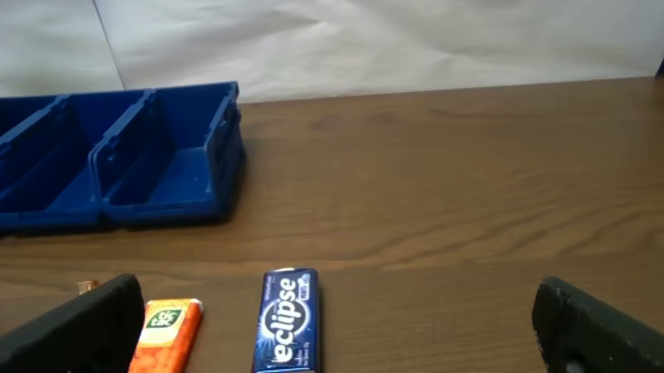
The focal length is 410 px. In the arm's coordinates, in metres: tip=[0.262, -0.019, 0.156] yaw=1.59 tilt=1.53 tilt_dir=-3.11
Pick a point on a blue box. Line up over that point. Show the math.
Blue box: pixel (287, 321)
Going straight down, the gripper lands: below the image
Gap right in the image: about -0.045 m
Gap up in the image: about 0.098 m
Image right, in the arm's axes = (cos(yaw), sin(yaw)) = (cos(1.59), sin(1.59)) = (-0.019, 1.000)
Image up, in the arm's axes = (-sin(yaw), cos(yaw)) = (-1.000, -0.019)
Move = gap right * image right + gap up * image up = -0.045 * (-0.019, 1.000) + 0.098 * (-1.000, -0.019) = (-0.097, -0.047) m
Goal = tip + move = (0.262, -0.019) + (-0.097, -0.047) = (0.165, -0.066) m
Length of the move = sqrt((-0.097)^2 + (-0.047)^2) = 0.108 m
Already lined up (within 0.02 m)? 0.108 >= 0.02, so no
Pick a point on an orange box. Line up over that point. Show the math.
Orange box: pixel (169, 329)
Going straight down, the gripper lands: below the image
Gap right in the image: about -0.125 m
Gap up in the image: about 0.097 m
Image right, in the arm's axes = (cos(yaw), sin(yaw)) = (cos(1.59), sin(1.59)) = (-0.019, 1.000)
Image up, in the arm's axes = (-sin(yaw), cos(yaw)) = (-1.000, -0.019)
Move = gap right * image right + gap up * image up = -0.125 * (-0.019, 1.000) + 0.097 * (-1.000, -0.019) = (-0.095, -0.127) m
Goal = tip + move = (0.262, -0.019) + (-0.095, -0.127) = (0.167, -0.146) m
Length of the move = sqrt((-0.095)^2 + (-0.127)^2) = 0.159 m
Already lined up (within 0.02 m)? 0.159 >= 0.02, so no
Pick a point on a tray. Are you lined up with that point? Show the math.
Tray: pixel (169, 177)
Going straight down, the gripper lands: below the image
Gap right in the image: about -0.207 m
Gap up in the image: about 0.300 m
Image right, in the arm's axes = (cos(yaw), sin(yaw)) = (cos(1.59), sin(1.59)) = (-0.019, 1.000)
Image up, in the arm's axes = (-sin(yaw), cos(yaw)) = (-1.000, -0.019)
Move = gap right * image right + gap up * image up = -0.207 * (-0.019, 1.000) + 0.300 * (-1.000, -0.019) = (-0.296, -0.213) m
Goal = tip + move = (0.262, -0.019) + (-0.296, -0.213) = (-0.034, -0.232) m
Length of the move = sqrt((-0.296)^2 + (-0.213)^2) = 0.365 m
Lined up (within 0.02 m)? 0.365 >= 0.02, so no
